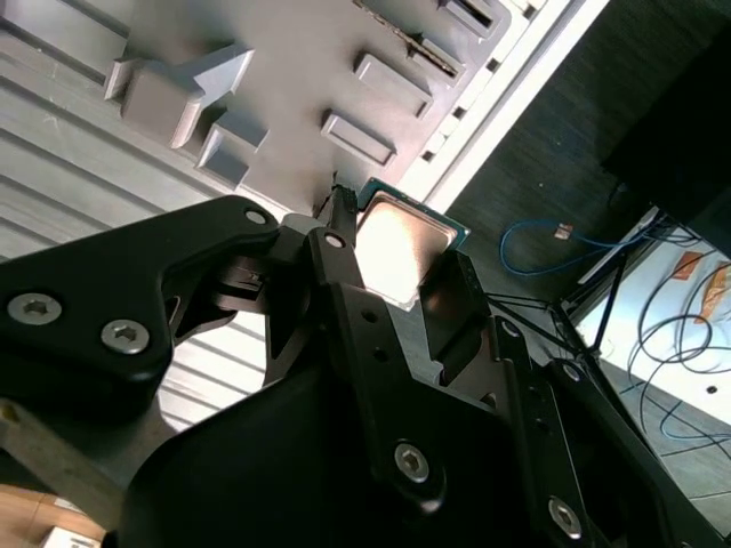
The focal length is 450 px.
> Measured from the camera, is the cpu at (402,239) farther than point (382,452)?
yes
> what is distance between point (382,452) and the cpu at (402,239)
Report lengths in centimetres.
approximately 9.3 centimetres
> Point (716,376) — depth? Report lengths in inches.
approximately 59.6 inches
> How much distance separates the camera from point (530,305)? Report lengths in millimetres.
approximately 1432 millimetres
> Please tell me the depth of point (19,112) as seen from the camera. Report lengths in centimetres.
approximately 34.0 centimetres
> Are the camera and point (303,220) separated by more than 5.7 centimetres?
yes
